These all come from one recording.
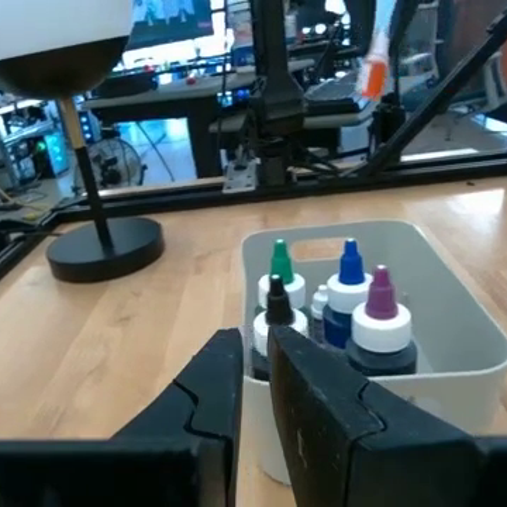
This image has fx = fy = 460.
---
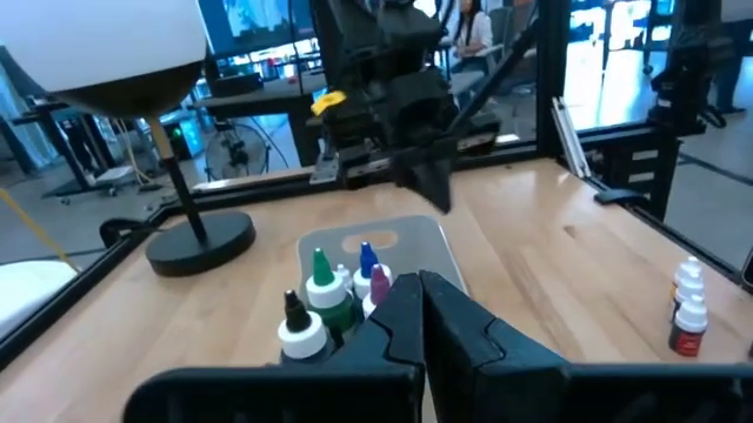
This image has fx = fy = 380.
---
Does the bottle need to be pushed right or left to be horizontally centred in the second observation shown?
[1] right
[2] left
2
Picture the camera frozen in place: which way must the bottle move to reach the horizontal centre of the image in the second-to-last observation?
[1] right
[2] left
2
